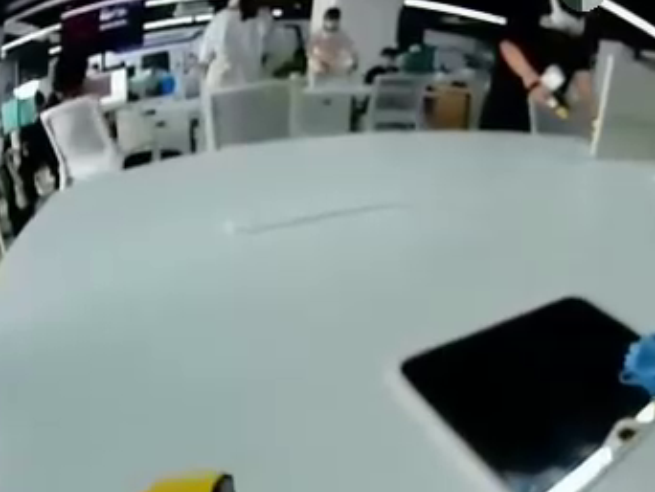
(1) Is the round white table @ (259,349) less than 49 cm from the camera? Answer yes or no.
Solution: Yes.
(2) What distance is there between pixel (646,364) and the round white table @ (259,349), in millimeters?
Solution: 332 mm.
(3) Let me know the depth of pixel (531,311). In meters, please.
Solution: 0.355 m.
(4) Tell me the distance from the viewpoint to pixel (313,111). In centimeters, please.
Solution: 298.3 cm.
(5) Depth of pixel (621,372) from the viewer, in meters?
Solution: 0.262 m.
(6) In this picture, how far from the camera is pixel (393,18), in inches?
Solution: 193.1 in.
